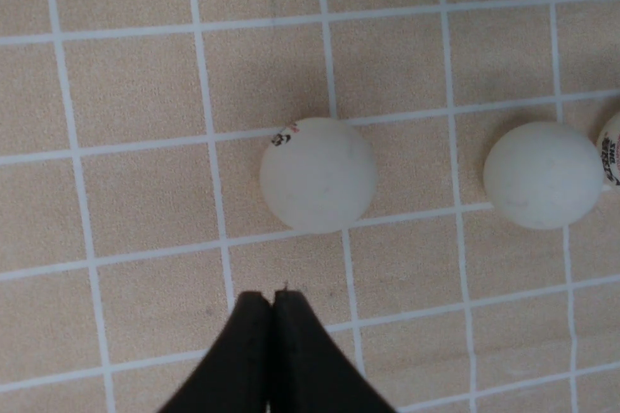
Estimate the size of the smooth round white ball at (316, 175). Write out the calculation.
True size ≈ 3.8 cm
Edges: (260, 175), (377, 175)
Size in pixels = 377 - 260 = 117 px
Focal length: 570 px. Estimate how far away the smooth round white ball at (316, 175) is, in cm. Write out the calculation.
Distance from the camera = focal length * true size / size in pixels = 570 * 3.8 / 117 = 18.5 cm
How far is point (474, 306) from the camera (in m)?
0.23
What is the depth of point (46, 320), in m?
0.20
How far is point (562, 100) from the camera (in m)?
0.23
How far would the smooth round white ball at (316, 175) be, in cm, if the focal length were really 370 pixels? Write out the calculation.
Distance from the camera = focal length * true size / size in pixels = 370 * 3.8 / 117 = 12.0 cm
